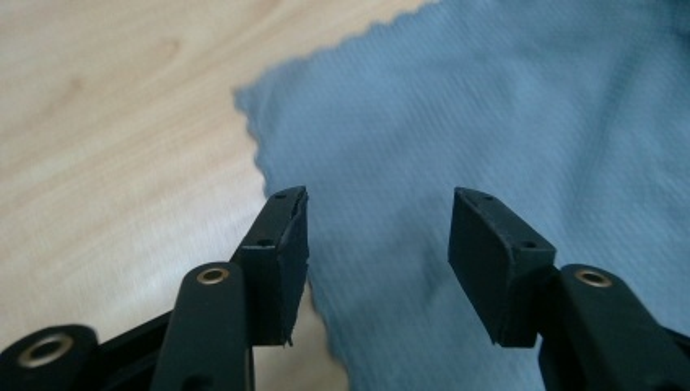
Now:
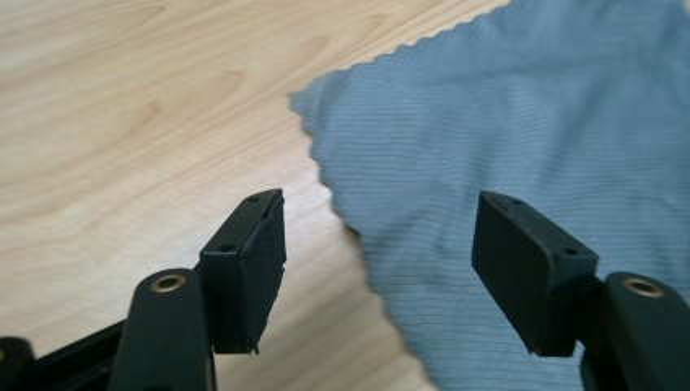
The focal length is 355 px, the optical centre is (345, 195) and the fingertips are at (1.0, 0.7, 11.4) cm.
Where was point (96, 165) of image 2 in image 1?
[8, 150]
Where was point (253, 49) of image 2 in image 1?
[193, 14]
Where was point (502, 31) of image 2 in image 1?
[502, 0]
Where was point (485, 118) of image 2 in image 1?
[476, 107]
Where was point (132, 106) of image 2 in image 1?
[53, 83]
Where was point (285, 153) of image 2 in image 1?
[220, 136]
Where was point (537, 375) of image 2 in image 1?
out of view
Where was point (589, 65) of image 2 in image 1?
[612, 40]
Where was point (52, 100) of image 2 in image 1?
out of view
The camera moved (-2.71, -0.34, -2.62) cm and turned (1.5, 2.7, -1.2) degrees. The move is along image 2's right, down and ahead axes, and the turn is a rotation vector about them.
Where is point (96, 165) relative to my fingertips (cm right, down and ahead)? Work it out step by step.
In image 1: (8, 150)
Lens distortion: small
Without the rotation = (8, 150) rotated by (-1.5, -2.7, 1.2) degrees = (-23, 150)
Disparity in x = -23 − 96 = -119 px
Pixels from centre = -23 − 345 = -368 px
Depth = (focal length × move right − pixels from centre × move ahead) ÷ disparity = (355 × (-2.71) − (-368) × (-2.62)) ÷ (-119) = (-962.05 − 964.16) ÷ (-119) = -1926.21 ÷ (-119) = 16.2 cm
Right of the camera = (x − centre x) × depth ÷ focal length = (96 − 345) × 16.2 ÷ 355 = -11.4 cm
Down from the camera = (y − centre y) × depth ÷ focal length = (165 − 195) × 16.2 ÷ 355 = -1.4 cm
Offset = (right, down, depth) − fingertips = (-11.4, -1.4, 16.2) − (1.0, 0.7, 11.4) = (-12.4, -2.1, 4.8) cm
If I closed now, would that point be between the fingertips? no
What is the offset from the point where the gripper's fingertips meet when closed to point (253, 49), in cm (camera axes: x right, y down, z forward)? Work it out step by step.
In image 1: (193, 14)
Lens distortion: small
Without the rotation = (193, 14) rotated by (-1.5, -2.7, 1.2) degrees = (179, 19)
Disparity in x = 179 − 253 = -74 px
Pixels from centre = 179 − 345 = -166 px
Depth = (focal length × move right − pixels from centre × move ahead) ÷ disparity = (355 × (-2.71) − (-166) × (-2.62)) ÷ (-74) = (-962.05 − 434.92) ÷ (-74) = -1396.97 ÷ (-74) = 18.9 cm
Right of the camera = (x − centre x) × depth ÷ focal length = (253 − 345) × 18.9 ÷ 355 = -4.9 cm
Down from the camera = (y − centre y) × depth ÷ focal length = (49 − 195) × 18.9 ÷ 355 = -7.8 cm
Offset = (right, down, depth) − fingertips = (-4.9, -7.8, 18.9) − (1.0, 0.7, 11.4) = (-5.9, -8.5, 7.5) cm
If I closed now, would that point be between the fingertips? no
